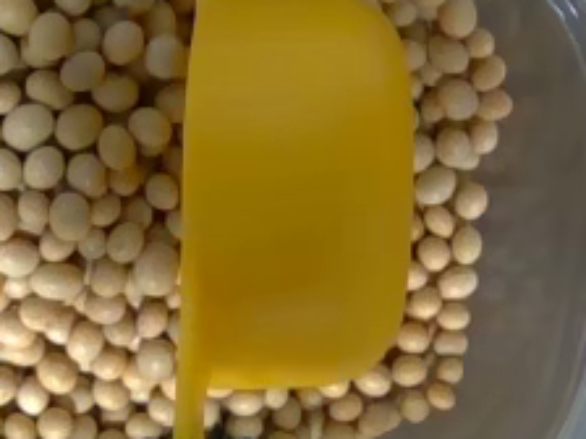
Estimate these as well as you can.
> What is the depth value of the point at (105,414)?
approx. 0.134m
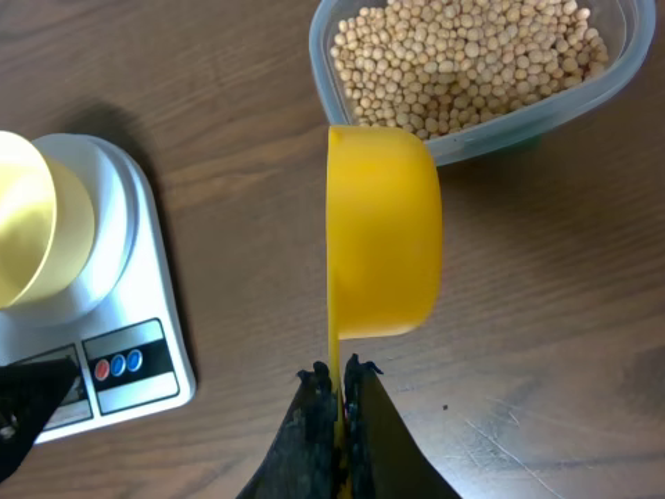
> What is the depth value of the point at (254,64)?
approx. 0.338m
